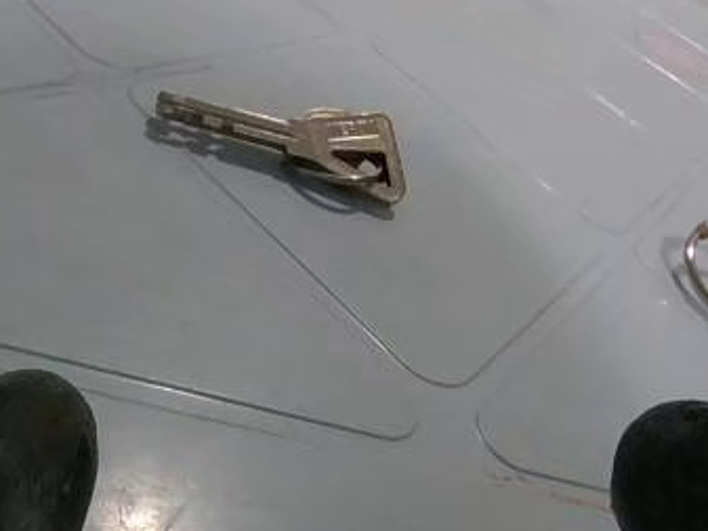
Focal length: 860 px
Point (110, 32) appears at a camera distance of 22.7 cm.
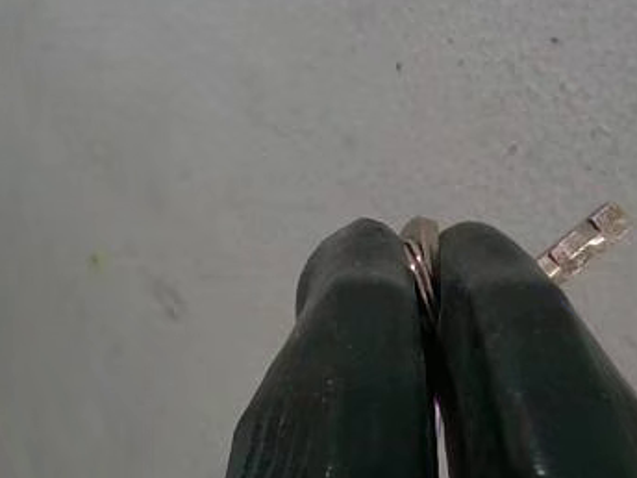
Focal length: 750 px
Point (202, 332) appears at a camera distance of 32.2 cm.
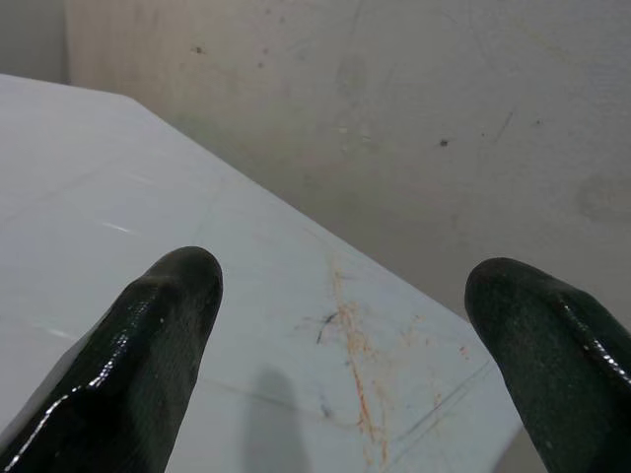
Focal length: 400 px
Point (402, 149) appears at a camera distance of 46.9 cm.
